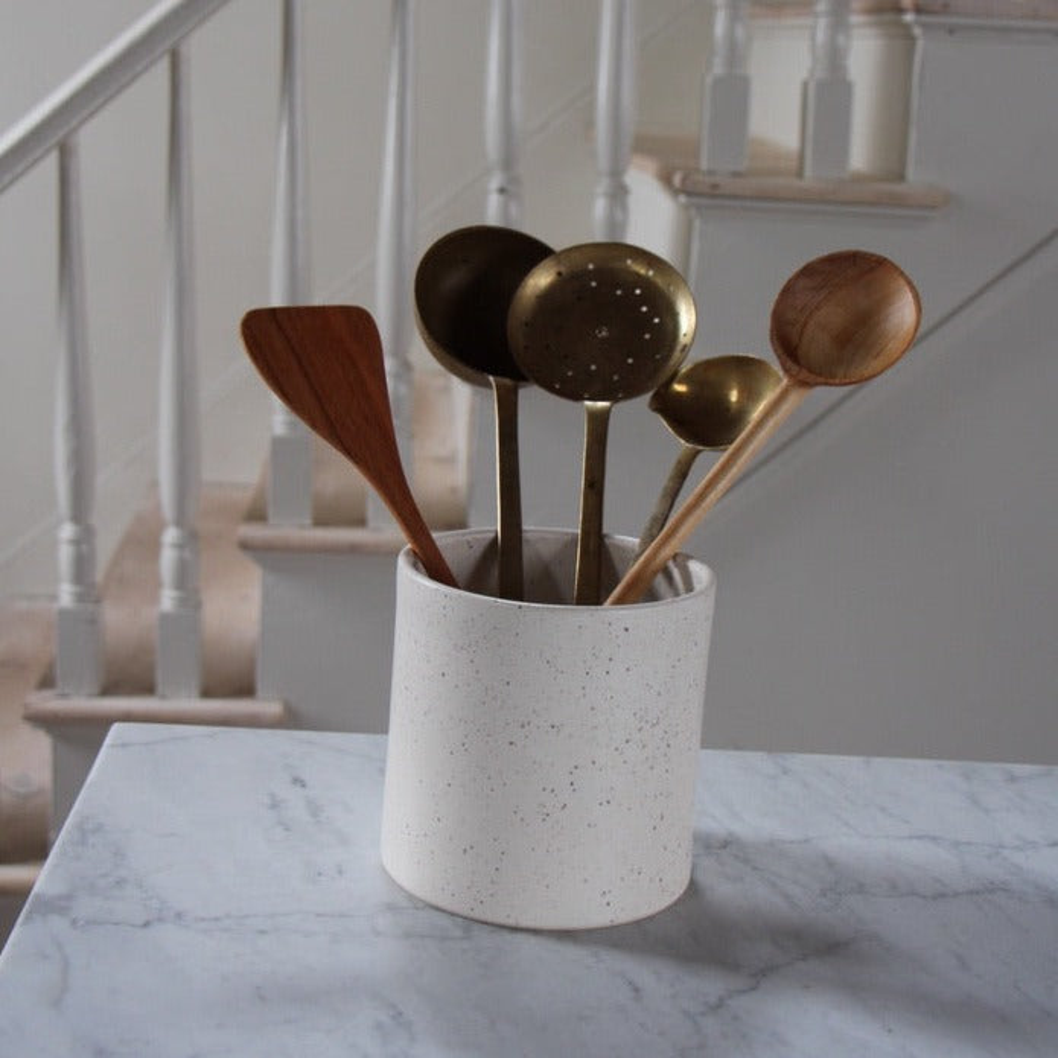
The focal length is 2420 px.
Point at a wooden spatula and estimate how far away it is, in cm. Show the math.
Location: (343, 399)
Edges: (285, 308), (455, 585)
Apparent size = √((455 - 285)² + (585 - 308)²) = 325 px
Actual size ≈ 14.4 cm
Depth = focal length × actual size / apparent size = 2420 × 14.4 / 325 = 107.2 cm
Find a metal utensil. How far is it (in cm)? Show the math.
Location: (481, 349)
Edges: (466, 230), (515, 595)
Apparent size = √((515 - 466)² + (595 - 230)²) = 368 px
Actual size ≈ 17.9 cm
Depth = focal length × actual size / apparent size = 2420 × 17.9 / 368 = 117.7 cm
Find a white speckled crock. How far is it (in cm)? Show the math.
Location: (544, 737)
Edges: (535, 926), (556, 530)
Apparent size = √((556 - 535)² + (926 - 530)²) = 397 px
Actual size ≈ 17.8 cm
Depth = focal length × actual size / apparent size = 2420 × 17.8 / 397 = 108.5 cm
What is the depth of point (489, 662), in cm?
107.2
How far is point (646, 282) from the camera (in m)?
1.113
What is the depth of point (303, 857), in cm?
114.4
